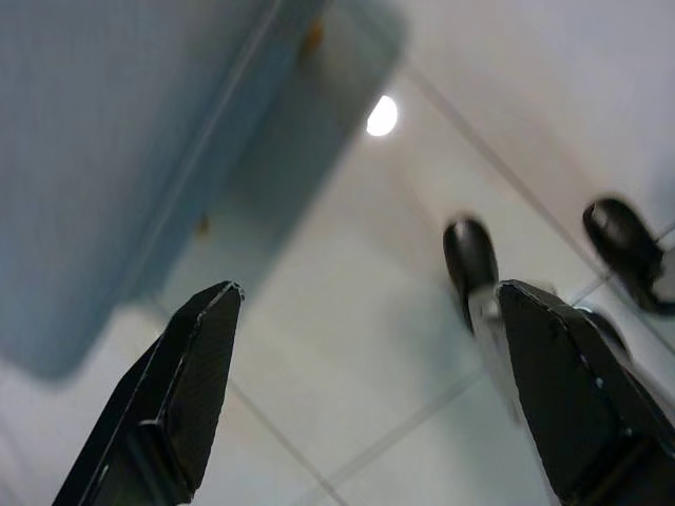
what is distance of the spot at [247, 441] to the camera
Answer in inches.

Roughly 29.1 in.

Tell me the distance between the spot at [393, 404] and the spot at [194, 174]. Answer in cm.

Roughly 50.4 cm.

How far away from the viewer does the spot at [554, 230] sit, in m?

Roughly 0.626 m.

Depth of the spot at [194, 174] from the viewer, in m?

Roughly 0.388 m.

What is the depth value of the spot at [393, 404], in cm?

Roughly 70.7 cm.

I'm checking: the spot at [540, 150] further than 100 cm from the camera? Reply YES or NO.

NO.

